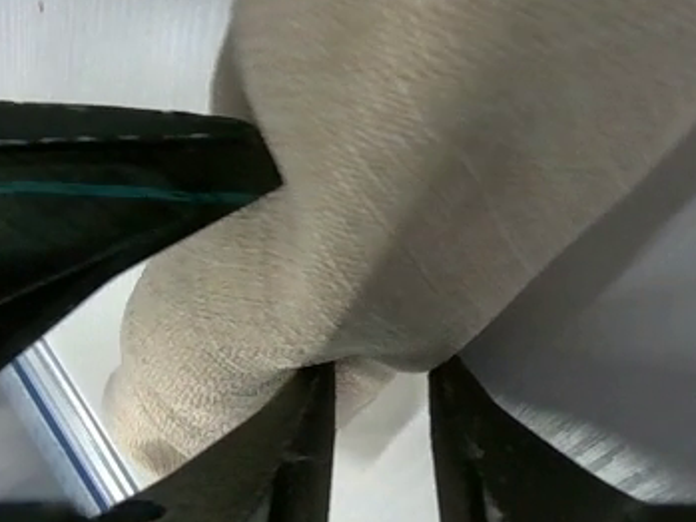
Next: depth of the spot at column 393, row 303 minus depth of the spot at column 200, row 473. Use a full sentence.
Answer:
Measured from the camera, the spot at column 393, row 303 sits behind the spot at column 200, row 473 by 25 millimetres.
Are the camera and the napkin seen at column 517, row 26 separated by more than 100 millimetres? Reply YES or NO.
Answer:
NO.
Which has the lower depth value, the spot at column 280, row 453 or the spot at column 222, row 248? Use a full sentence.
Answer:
Comparing the spot at column 280, row 453 and the spot at column 222, row 248, the smaller distance from the camera belongs to the spot at column 280, row 453.
